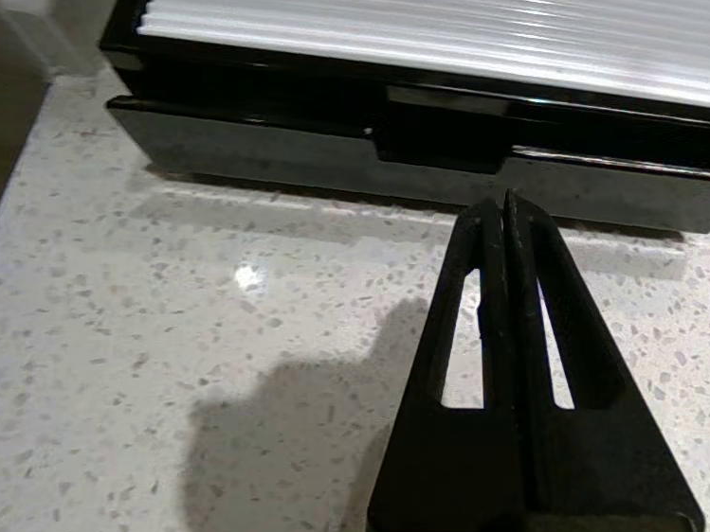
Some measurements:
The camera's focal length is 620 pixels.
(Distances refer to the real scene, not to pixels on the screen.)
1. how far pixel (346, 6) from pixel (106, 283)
Best guess: 134 millimeters.
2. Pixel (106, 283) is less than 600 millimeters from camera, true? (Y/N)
Y
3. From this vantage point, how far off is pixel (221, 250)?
245 millimeters from the camera.
